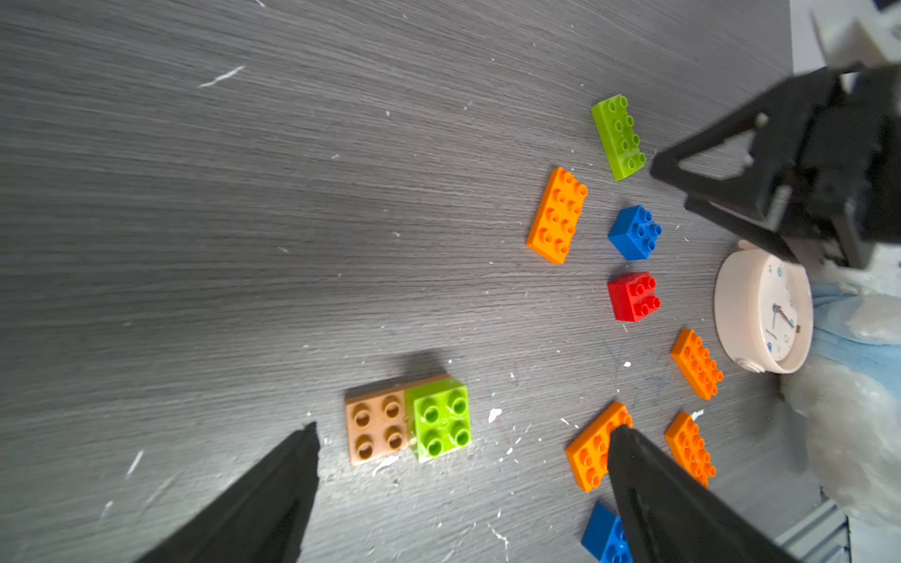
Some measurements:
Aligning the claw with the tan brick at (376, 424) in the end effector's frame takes 4.5 cm to the left and 6.1 cm down.
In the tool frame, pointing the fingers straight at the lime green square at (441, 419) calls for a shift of 0.8 cm to the left and 5.5 cm down.
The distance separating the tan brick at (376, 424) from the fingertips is 9.5 cm.
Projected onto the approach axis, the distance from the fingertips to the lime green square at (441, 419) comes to 5.6 cm.
